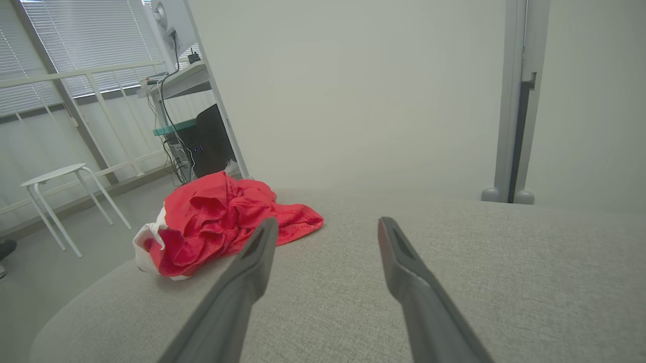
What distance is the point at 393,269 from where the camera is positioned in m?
0.082

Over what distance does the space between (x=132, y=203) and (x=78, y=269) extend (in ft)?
3.197

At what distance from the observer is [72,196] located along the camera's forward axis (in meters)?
2.251

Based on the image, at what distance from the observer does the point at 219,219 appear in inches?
13.76

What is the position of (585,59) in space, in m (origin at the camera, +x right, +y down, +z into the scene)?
(0.475, -0.259, 0.424)

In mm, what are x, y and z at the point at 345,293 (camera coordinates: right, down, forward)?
(22, 89, 241)

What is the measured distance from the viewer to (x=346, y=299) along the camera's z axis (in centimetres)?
23.4

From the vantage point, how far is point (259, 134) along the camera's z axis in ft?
3.293

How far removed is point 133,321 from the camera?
283 mm

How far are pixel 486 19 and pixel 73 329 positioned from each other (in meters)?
0.854

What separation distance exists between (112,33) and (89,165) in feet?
4.477

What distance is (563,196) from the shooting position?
0.542 metres

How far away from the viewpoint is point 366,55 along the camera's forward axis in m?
0.637

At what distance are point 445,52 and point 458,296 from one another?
0.550m

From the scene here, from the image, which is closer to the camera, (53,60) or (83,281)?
(83,281)

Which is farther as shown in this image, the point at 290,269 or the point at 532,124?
the point at 532,124

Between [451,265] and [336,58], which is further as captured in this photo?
[336,58]

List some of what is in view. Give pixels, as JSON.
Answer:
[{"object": "white stool", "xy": [55, 173]}]
